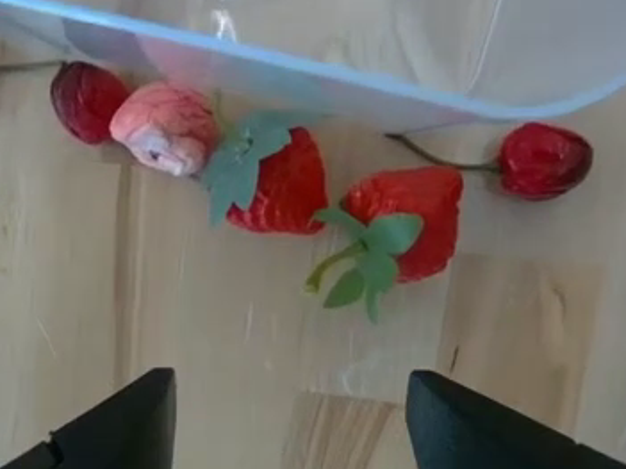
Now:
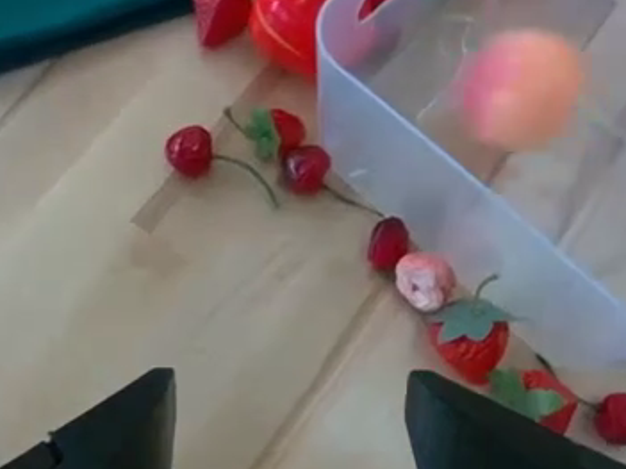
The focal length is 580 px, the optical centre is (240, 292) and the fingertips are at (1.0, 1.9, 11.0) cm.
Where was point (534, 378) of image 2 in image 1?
[373, 197]
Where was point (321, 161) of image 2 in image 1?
out of view
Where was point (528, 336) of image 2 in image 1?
[357, 114]
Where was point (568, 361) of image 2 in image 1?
[425, 123]
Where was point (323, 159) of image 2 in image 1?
out of view
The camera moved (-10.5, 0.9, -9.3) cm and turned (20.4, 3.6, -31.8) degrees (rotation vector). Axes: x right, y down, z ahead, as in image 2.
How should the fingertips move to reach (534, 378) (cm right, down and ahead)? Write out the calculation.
In image 1: (373, 197)
Lens distortion: small
With the camera's turn undone = (373, 197) rotated by (-20.4, -3.6, 31.8) degrees = (313, 471)
Parallax in x = 313 - 534 = -221 px
Pixels from centre = 313 - 240 = 73 px
Depth = (focal length · move right - pixels from centre · move ahead) / parallax = (580 · (-10.5) - 73 · (-9.3)) / (-221) = (-6090 - (-678.9)) / (-221) = -5411.1 / (-221) = 24.5 cm
Right of the camera = (x - centre x) · depth / focal length = (534 - 240) · 24.5 / 580 = 12.4 cm
Down from the camera = (y - centre y) · depth / focal length = (378 - 292) · 24.5 / 580 = 3.6 cm
From the fingertips = (right, down, depth) - fingertips = (12.4, 3.6, 24.5) - (1.0, 1.9, 11.0) = (11.4, 1.7, 13.5) cm
Between the fingers? no
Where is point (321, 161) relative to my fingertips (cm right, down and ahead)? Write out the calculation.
In image 1: out of view, so can't triangulate
Depth by eye ≈ 27.8 cm
Right of the camera = (x - centre x) · depth / focal length = (321 - 240) · 27.8 / 580 = 3.9 cm
Down from the camera = (y - centre y) · depth / focal length = (161 - 292) · 27.8 / 580 = -6.3 cm
From the fingertips = (right, down, depth) - fingertips = (3.9, -6.3, 27.8) - (1.0, 1.9, 11.0) = (2.9, -8.2, 16.8) cm
Between the fingers? no
